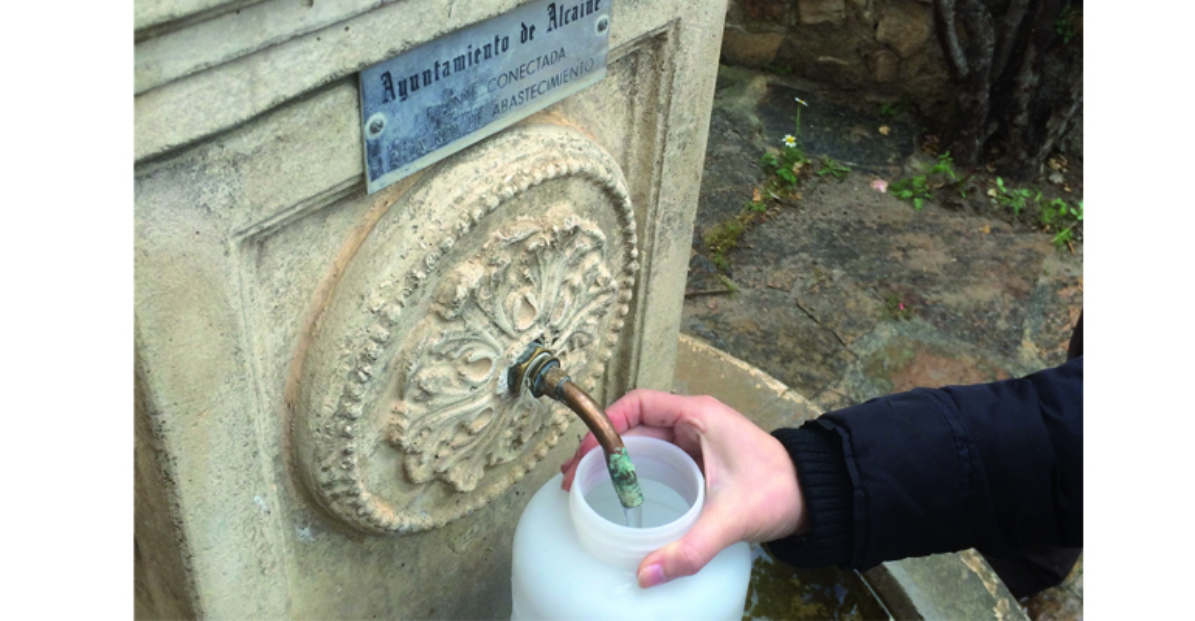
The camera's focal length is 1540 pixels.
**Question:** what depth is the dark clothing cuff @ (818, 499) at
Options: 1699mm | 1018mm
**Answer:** 1018mm

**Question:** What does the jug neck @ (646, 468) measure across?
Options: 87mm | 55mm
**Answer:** 87mm

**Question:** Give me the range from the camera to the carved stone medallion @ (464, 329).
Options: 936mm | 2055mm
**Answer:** 936mm

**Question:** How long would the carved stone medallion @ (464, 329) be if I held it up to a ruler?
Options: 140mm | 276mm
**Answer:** 276mm

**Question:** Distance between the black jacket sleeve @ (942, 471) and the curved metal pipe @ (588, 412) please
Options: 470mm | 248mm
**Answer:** 248mm

